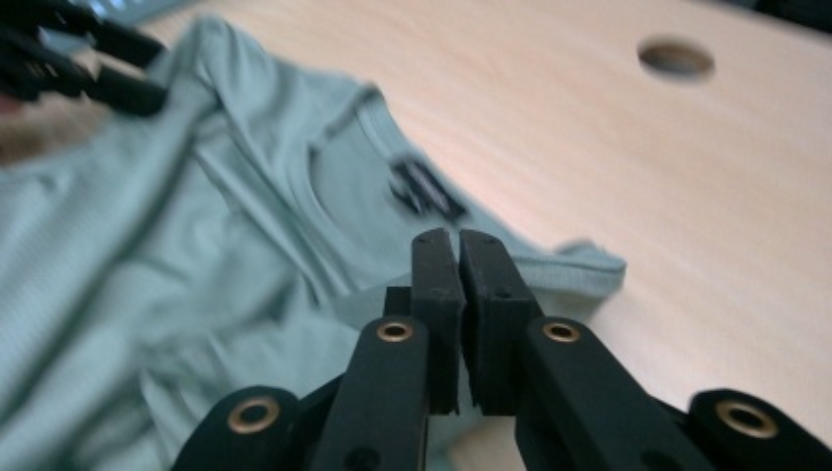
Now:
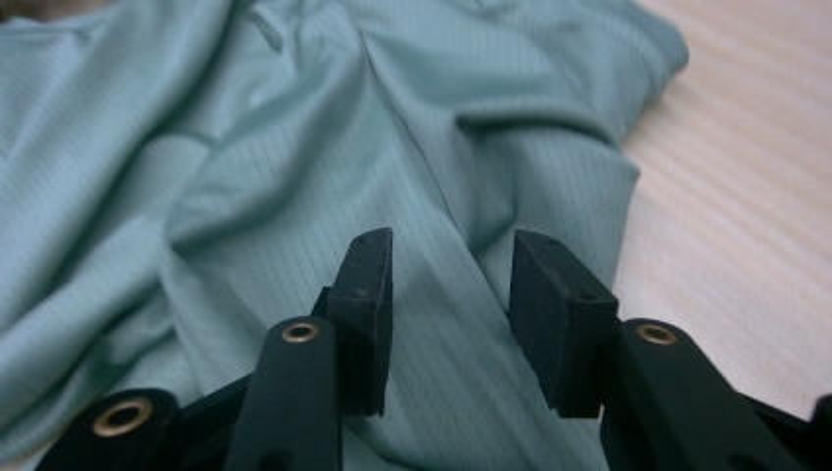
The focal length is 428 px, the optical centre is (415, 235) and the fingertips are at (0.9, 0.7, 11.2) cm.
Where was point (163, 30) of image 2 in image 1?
[123, 176]
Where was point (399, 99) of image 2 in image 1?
[333, 244]
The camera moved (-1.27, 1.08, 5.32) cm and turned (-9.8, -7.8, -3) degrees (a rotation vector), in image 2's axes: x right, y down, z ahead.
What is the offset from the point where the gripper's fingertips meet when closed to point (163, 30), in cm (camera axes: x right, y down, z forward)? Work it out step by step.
Match in image 1: (123, 176)
Lens distortion: small
With the camera's turn undone = (123, 176) rotated by (9.8, 7.8, 3) degrees = (197, 93)
Disparity in y = 93 - 30 = 63 px
Pixels from centre = 93 - 235 = -142 px
Depth = (focal length × move down - pixels from centre × move ahead) / disparity = (428 × 1.08 - (-142) × 5.32) / 63 = (462.24 - (-755.44)) / 63 = 1217.68 / 63 = 19.3 cm
Right of the camera = (x - centre x) × depth / focal length = (163 - 415) × 19.3 / 428 = -11.4 cm
Down from the camera = (y - centre y) × depth / focal length = (30 - 235) × 19.3 / 428 = -9.2 cm
From the fingertips = (right, down, depth) - fingertips = (-11.4, -9.2, 19.3) - (0.9, 0.7, 11.2) = (-12.3, -9.9, 8.1) cm
Between the fingers? no
